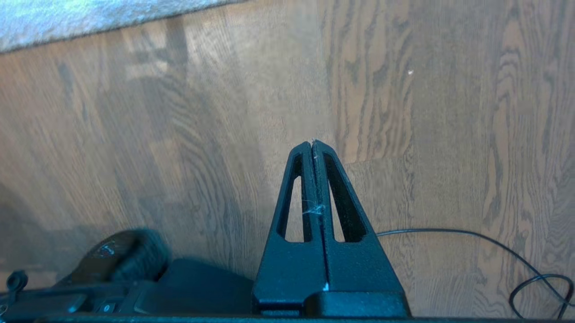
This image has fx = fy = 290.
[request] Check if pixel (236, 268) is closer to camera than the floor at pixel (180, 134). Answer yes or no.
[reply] No
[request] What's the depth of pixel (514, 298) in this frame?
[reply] 62.4 cm
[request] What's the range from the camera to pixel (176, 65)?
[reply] 42.5 cm
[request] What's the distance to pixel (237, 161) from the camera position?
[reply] 48.7 cm
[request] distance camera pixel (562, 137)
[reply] 47.0 cm
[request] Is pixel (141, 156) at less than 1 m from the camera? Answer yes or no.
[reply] Yes
